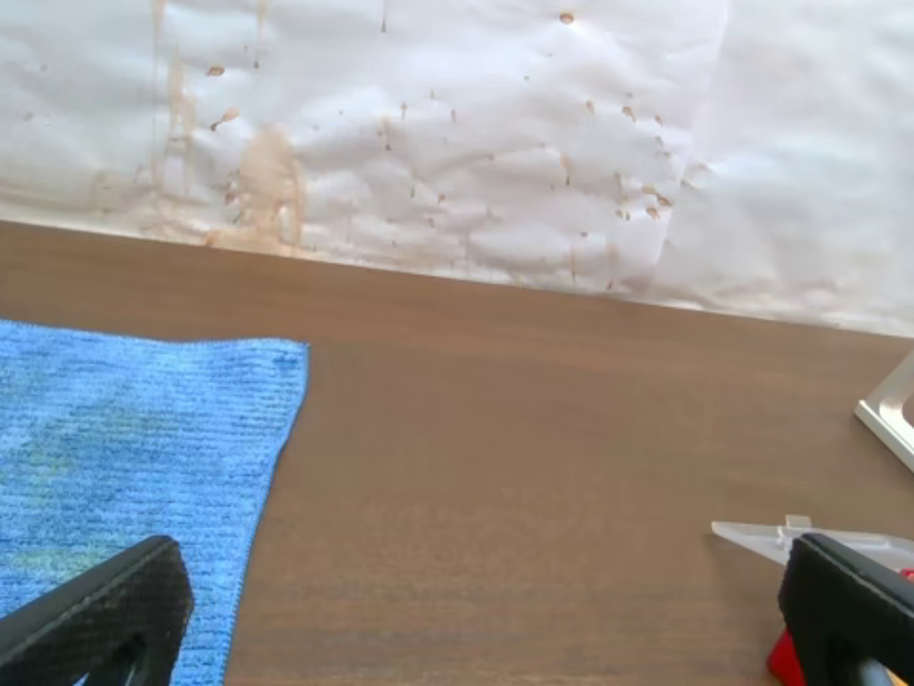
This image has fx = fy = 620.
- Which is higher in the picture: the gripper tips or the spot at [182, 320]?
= the spot at [182, 320]
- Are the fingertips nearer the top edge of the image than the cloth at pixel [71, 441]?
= no
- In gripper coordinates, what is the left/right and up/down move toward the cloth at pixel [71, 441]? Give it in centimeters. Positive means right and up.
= [-23.2, -12.3]
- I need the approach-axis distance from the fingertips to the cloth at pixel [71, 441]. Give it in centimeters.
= 19.2
